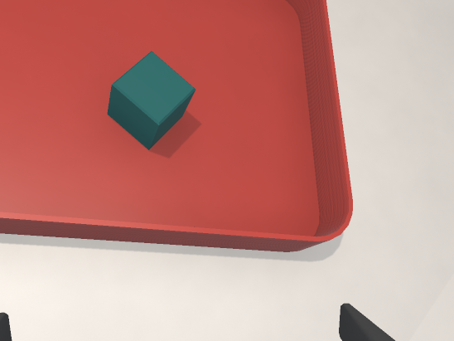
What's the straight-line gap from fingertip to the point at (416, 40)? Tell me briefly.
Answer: The gap is 44.6 cm.
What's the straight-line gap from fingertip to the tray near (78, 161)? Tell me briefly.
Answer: The gap is 18.5 cm.
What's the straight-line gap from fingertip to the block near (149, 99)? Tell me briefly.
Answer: The gap is 17.5 cm.
